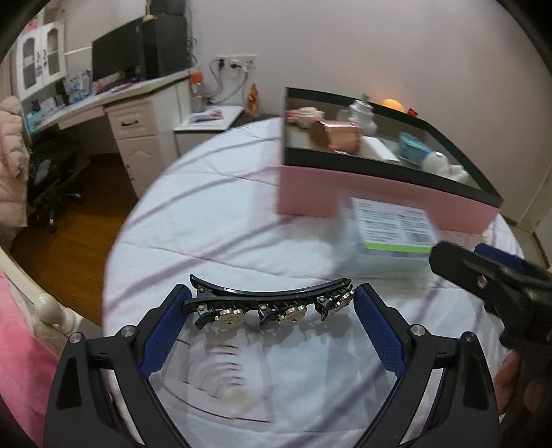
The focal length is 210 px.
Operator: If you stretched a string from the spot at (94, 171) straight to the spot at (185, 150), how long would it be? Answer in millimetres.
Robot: 1305 millimetres
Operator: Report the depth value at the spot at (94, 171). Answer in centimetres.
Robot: 147 centimetres
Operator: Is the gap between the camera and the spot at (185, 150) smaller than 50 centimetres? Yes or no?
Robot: no
